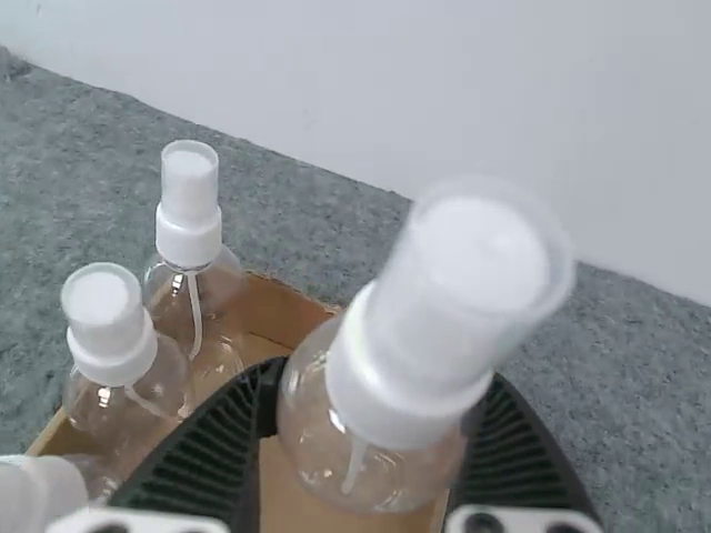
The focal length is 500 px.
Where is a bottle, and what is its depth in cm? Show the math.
Position in the image: (193, 278)
Edges: (144, 270), (243, 270)
Span in the image = 243 − 144 = 99 px
Physical span ≈ 4.8 cm
Depth = focal length × physical span ÷ span in the image = 500 × 4.8 ÷ 99 = 24.2 cm
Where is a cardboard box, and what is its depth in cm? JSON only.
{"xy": [282, 315], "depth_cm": 31.5}
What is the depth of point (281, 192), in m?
0.438
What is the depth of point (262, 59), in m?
0.403
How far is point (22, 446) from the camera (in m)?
0.270
